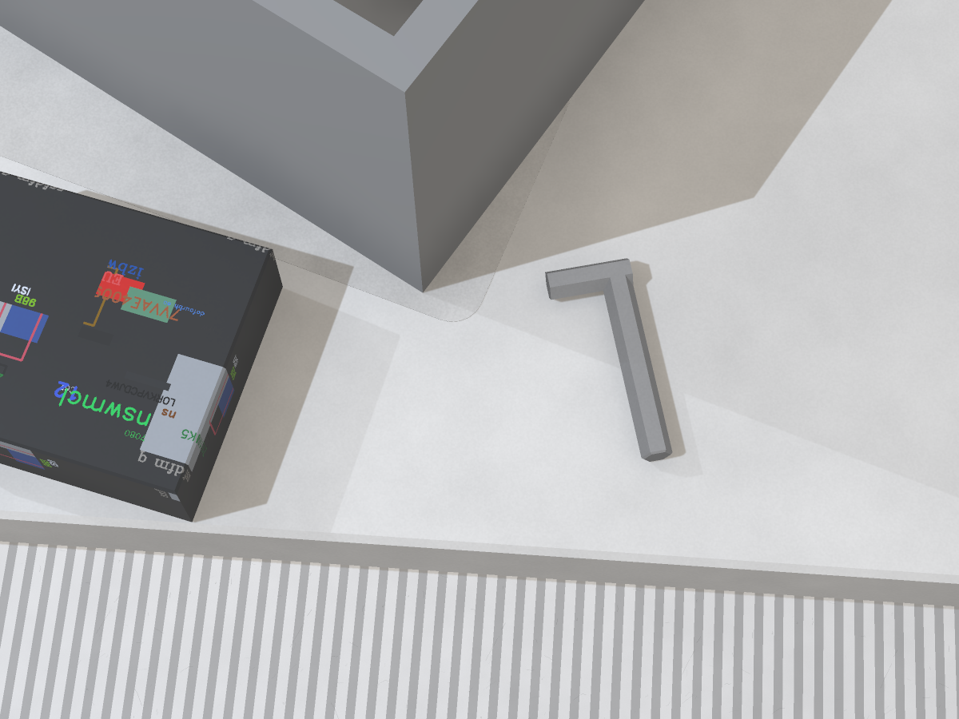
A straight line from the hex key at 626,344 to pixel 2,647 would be 1054 millimeters long.
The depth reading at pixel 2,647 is 1450 millimeters.
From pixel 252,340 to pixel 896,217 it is 199 millimeters.
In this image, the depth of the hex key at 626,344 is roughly 519 millimeters.
